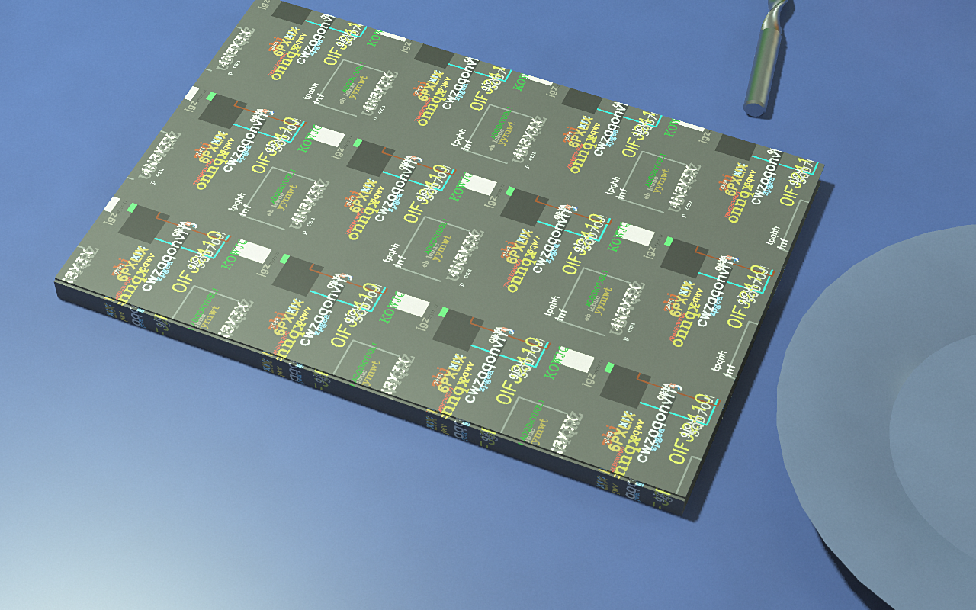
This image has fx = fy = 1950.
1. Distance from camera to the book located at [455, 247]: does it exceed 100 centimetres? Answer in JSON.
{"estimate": false}
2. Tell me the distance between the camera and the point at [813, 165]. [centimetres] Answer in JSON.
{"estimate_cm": 71.8}
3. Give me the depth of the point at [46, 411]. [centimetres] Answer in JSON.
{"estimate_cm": 65.7}
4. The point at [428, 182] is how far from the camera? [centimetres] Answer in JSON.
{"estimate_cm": 71.0}
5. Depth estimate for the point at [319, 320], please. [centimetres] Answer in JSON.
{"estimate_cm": 67.0}
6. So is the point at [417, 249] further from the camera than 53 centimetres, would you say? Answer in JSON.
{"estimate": true}
